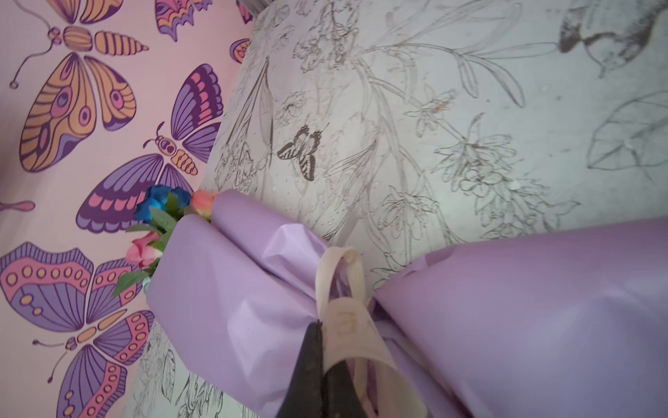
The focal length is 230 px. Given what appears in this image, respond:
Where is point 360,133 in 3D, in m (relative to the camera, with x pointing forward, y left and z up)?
(0.231, -0.039, 0.065)

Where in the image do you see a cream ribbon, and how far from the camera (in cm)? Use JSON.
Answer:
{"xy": [339, 318], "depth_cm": 8.8}

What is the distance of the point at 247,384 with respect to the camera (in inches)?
5.62

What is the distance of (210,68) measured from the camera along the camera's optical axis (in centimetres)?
52.4

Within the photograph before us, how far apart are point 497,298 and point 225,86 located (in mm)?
616

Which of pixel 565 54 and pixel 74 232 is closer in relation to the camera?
pixel 565 54

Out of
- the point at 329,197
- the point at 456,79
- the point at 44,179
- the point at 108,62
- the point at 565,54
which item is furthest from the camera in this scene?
the point at 108,62

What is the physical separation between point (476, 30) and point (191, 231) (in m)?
0.28

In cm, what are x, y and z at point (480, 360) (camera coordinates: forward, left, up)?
(8.6, -5.9, -5.4)

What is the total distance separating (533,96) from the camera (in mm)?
145

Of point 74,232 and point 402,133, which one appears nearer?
point 402,133

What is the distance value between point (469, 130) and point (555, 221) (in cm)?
7.3

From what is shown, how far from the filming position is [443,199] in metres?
0.16

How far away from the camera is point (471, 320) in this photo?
91 mm

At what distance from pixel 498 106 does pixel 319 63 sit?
9.21 inches

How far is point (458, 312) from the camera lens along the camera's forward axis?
0.09m

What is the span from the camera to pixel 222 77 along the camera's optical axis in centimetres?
54.3

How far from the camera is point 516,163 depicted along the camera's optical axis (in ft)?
0.46
